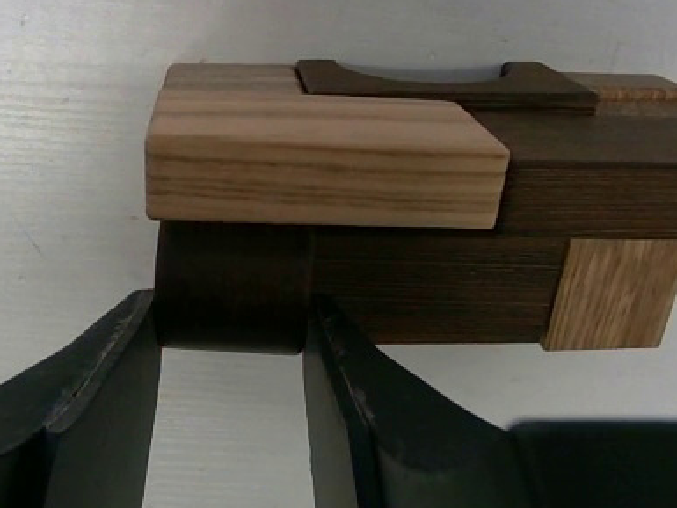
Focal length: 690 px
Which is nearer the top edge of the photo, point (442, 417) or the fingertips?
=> The fingertips.
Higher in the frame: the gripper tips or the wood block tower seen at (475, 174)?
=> The wood block tower seen at (475, 174).
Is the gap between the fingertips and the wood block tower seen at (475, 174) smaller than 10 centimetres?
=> Yes.
